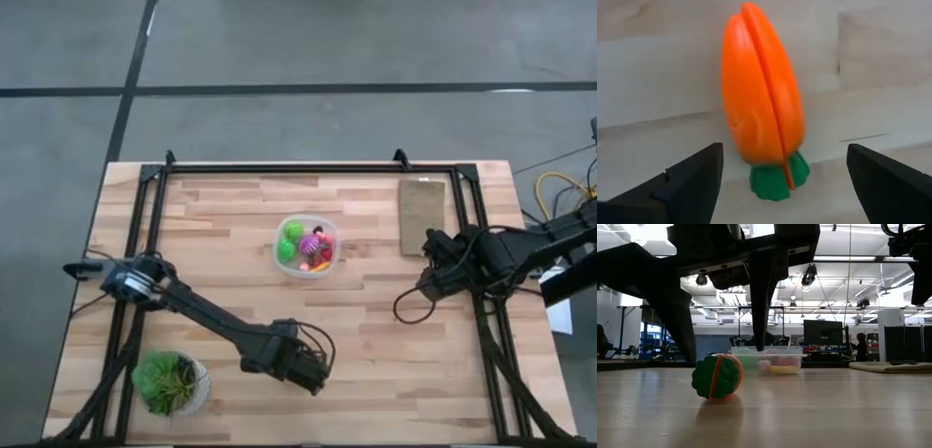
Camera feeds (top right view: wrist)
### Horizontal and vertical move so the jaws point at the orange toy carrot located at <762, 94>?
a) 0.011 meters to the left, 0.029 meters down
b) 0.011 meters to the left, 0.029 meters up
b)

### The orange toy carrot located at <762, 94> — depth?
a) 0.060 meters
b) 0.098 meters
c) 0.161 meters
d) 0.037 meters
b)

